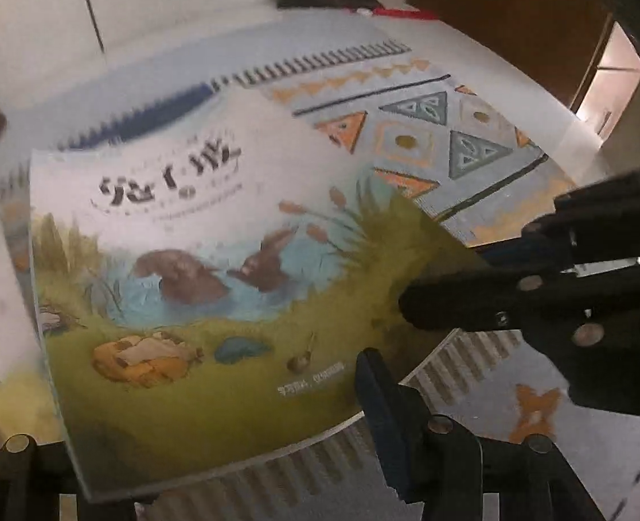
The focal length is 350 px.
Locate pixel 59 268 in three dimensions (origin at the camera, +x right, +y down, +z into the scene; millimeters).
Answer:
(-103, 3, 113)

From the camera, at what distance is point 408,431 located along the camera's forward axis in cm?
7.5

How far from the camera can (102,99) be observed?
264 mm

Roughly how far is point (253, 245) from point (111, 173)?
9.6 centimetres

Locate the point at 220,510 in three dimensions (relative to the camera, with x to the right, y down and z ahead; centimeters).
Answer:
(-3.9, 10.6, 11.7)

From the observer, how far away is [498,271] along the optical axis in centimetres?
10.0

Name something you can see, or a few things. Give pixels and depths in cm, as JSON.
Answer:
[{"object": "thin picture book", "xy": [190, 284], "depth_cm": 13.5}]

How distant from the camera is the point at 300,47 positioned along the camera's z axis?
12.72 inches

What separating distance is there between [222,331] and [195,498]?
0.078 metres

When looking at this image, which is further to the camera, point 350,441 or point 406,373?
point 350,441

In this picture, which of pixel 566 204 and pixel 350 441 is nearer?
pixel 566 204

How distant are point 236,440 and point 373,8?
0.534m

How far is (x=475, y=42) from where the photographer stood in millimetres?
398

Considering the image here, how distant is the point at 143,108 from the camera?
0.827 ft

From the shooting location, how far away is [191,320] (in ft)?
0.398

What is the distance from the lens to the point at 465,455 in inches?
2.53

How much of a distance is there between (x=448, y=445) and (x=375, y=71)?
12.79 inches

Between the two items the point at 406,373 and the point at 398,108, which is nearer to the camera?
the point at 406,373
